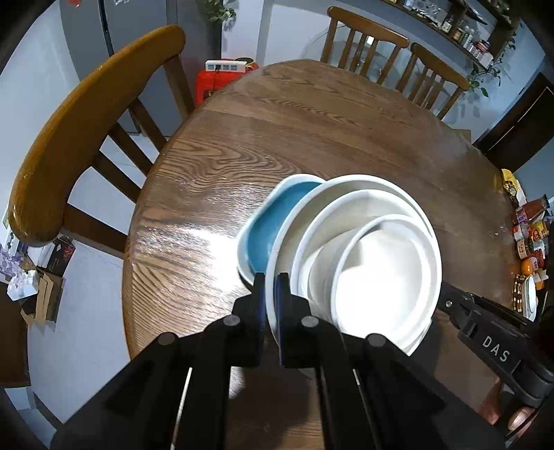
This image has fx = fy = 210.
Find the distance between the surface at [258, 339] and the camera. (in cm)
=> 7.2 centimeters.
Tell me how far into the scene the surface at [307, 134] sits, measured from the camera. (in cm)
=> 31.2 centimeters.
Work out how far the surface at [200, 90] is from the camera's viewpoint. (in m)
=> 0.905 meters.
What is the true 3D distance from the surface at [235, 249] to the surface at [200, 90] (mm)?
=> 1088 millimeters.
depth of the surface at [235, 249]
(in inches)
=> 7.8 inches.
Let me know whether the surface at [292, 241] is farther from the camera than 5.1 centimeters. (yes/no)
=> Yes.
